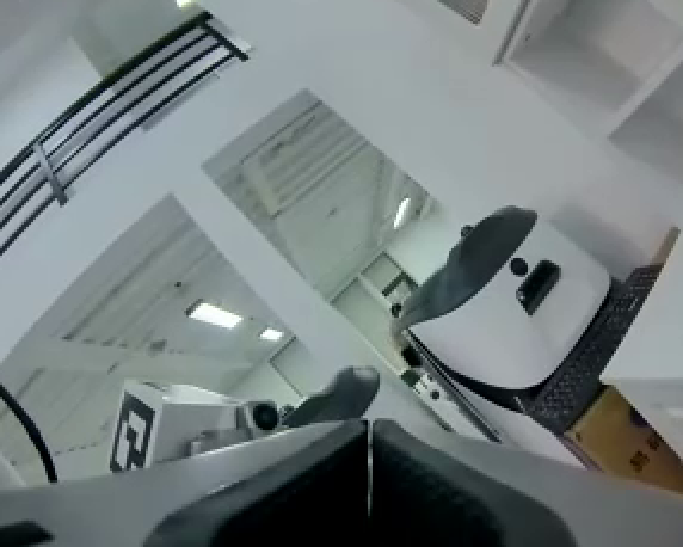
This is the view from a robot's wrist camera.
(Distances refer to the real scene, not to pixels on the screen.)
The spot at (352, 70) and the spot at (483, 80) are 72 centimetres apart.
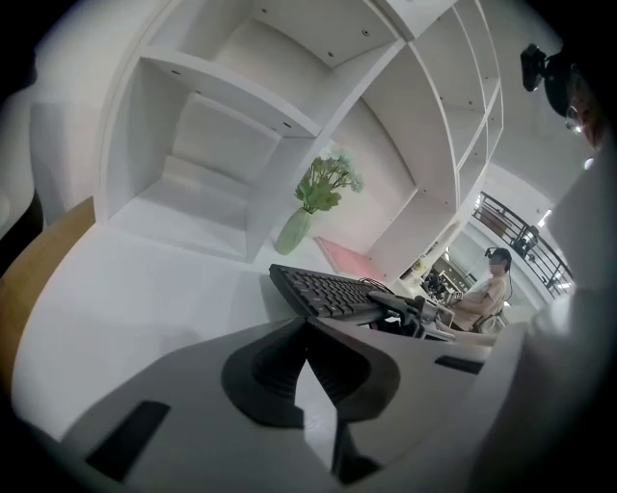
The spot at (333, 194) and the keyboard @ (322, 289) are 19 centimetres apart.
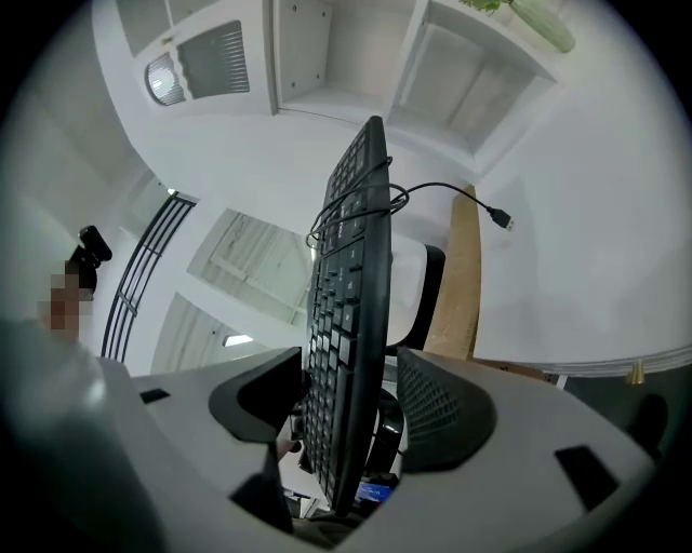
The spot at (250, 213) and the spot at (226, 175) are 47 centimetres apart.
